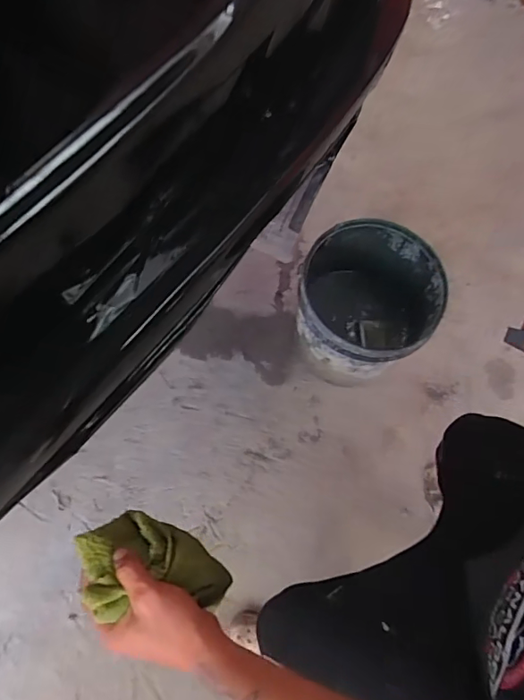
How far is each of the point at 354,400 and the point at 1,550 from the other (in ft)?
2.893

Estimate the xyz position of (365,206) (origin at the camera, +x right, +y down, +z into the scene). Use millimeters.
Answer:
(314, -437, 1567)

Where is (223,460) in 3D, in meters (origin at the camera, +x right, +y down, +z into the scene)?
(-0.091, 0.264, 1.229)

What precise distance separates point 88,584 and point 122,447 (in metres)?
0.782

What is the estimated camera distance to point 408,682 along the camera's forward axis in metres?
0.546

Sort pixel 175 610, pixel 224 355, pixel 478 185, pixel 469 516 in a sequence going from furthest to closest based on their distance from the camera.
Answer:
pixel 478 185
pixel 224 355
pixel 469 516
pixel 175 610

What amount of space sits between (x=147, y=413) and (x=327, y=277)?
0.559m

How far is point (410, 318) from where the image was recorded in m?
1.244

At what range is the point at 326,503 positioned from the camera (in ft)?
3.922

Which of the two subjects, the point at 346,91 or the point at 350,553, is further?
the point at 350,553

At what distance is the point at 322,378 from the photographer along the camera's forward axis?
1.308 m

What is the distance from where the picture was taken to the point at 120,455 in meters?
1.208

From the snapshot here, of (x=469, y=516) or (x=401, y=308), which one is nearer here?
(x=469, y=516)

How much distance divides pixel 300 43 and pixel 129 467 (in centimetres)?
91.7

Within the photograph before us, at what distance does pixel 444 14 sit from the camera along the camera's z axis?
6.187 ft

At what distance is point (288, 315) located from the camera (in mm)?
1397

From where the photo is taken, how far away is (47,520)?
3.837 ft

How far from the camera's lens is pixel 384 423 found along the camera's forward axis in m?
1.290

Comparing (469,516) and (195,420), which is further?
(195,420)

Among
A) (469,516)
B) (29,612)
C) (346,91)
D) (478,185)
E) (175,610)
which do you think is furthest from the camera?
(478,185)

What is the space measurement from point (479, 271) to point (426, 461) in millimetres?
583

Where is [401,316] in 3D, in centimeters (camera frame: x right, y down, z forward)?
(33.9, -8.1, 124.6)

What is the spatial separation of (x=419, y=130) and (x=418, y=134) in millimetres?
19
